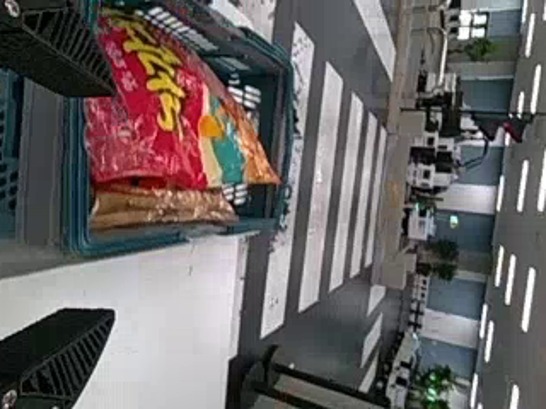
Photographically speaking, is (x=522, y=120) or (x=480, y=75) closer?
(x=522, y=120)

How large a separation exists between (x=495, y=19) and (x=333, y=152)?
1293.6cm

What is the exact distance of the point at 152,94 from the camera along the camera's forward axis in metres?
0.261

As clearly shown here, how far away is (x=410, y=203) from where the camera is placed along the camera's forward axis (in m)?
8.832

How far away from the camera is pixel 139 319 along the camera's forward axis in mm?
486

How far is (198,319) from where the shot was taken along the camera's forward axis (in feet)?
2.000

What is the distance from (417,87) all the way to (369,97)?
347.1cm

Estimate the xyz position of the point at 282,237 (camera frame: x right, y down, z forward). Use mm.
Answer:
(67, 250, 2795)

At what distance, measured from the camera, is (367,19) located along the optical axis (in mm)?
4271

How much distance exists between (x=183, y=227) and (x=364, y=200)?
5080 mm

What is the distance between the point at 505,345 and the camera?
28.418 feet

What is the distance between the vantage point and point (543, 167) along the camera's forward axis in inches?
294.08

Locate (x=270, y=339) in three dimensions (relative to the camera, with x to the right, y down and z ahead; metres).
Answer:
(-0.023, 1.038, 2.831)

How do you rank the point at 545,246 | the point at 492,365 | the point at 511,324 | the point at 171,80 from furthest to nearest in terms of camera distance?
the point at 492,365 > the point at 511,324 > the point at 545,246 > the point at 171,80

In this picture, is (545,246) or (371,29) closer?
(371,29)

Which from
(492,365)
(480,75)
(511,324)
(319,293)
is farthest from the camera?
(480,75)

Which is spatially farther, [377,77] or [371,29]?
[377,77]

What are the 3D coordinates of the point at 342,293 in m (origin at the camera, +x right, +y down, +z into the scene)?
(0.861, 1.126, 4.700)

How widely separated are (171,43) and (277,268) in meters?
2.537

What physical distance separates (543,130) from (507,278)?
12.684 ft

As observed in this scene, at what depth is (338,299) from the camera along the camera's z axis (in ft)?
14.937

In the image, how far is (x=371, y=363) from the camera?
25.530 feet

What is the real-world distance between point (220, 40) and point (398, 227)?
735.2 cm
